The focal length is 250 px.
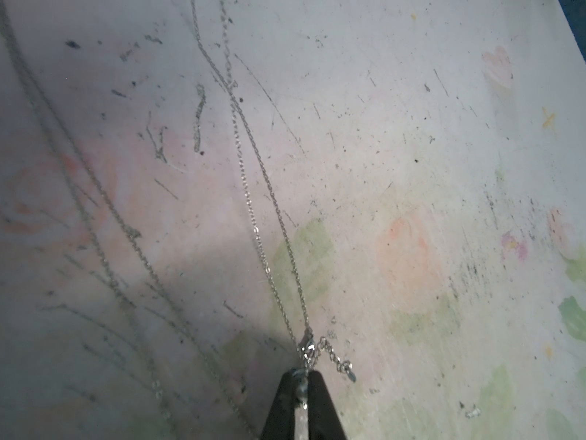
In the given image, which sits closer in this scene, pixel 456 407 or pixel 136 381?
pixel 136 381

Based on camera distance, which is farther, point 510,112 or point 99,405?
point 510,112

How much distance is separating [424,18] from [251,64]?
4.93 inches

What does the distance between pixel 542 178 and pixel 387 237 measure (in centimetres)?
15.6

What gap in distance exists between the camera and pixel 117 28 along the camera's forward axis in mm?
97

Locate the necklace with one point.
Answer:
(256,228)

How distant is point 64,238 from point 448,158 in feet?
0.602

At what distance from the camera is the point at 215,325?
0.089 metres

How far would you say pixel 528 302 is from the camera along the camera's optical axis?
5.98 inches

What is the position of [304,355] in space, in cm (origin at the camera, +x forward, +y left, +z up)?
(9.8, -0.5, -5.2)

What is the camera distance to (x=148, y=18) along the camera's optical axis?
0.101m

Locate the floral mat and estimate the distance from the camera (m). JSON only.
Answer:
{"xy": [414, 190], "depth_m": 0.134}

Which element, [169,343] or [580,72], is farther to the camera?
[580,72]

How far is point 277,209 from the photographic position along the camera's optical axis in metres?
0.105

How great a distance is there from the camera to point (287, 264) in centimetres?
10.2

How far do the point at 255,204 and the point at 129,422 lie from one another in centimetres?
7.9

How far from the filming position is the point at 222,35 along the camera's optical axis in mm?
110

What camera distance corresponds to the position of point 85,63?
0.298 feet

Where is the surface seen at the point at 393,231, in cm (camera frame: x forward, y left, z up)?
(12.4, -5.1, -0.6)
